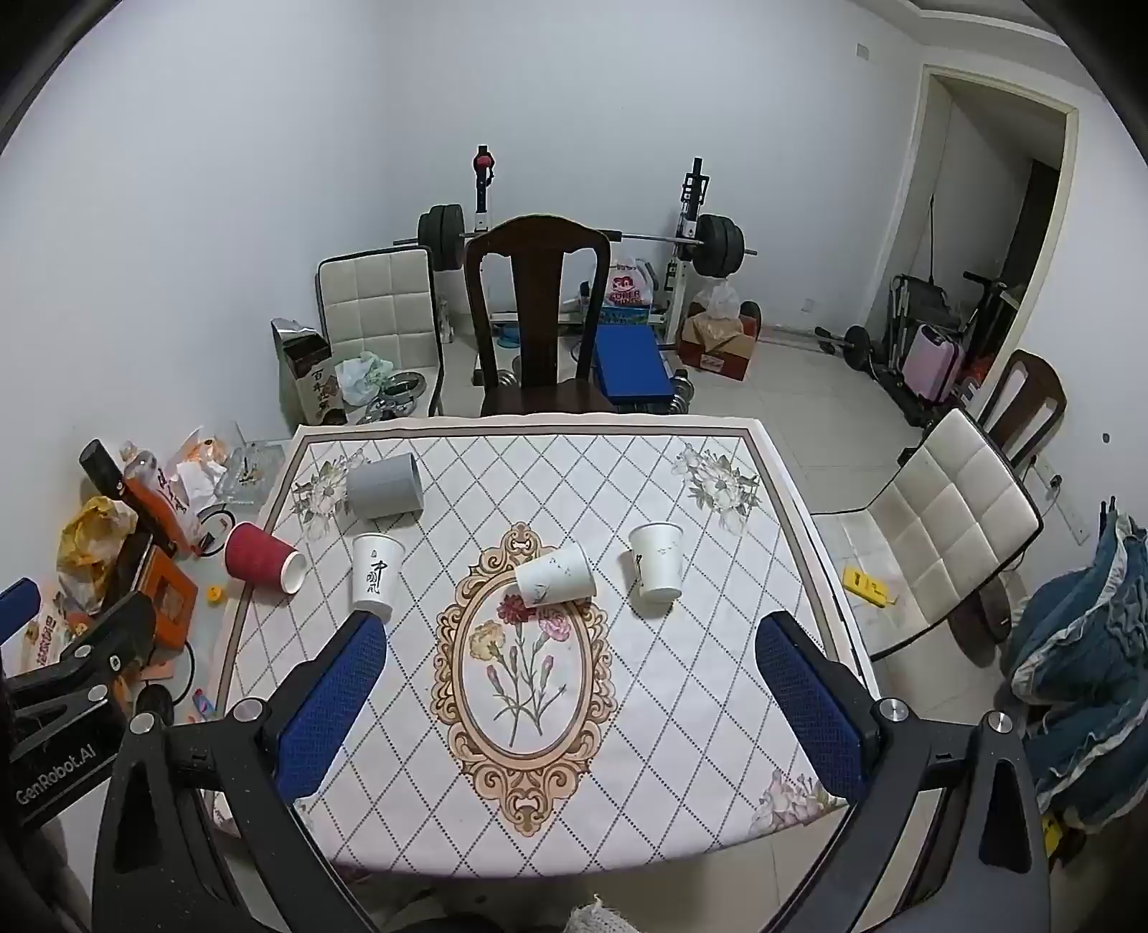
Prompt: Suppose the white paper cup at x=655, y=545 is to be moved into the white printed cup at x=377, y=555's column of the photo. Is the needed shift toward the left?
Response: yes

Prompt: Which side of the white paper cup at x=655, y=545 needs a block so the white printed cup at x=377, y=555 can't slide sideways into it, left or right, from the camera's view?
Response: left

